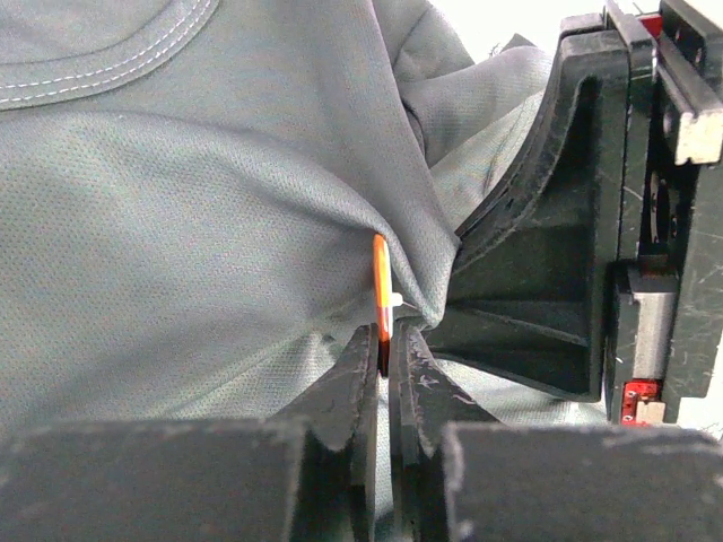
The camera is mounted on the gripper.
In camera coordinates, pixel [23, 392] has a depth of 5.5 inches.
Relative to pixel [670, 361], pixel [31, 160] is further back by 1.5 inches.
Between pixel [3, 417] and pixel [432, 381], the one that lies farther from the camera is pixel [3, 417].
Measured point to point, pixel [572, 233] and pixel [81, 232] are 5.5 inches apart.
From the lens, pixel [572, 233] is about 4.8 inches away.
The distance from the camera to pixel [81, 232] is 5.9 inches.
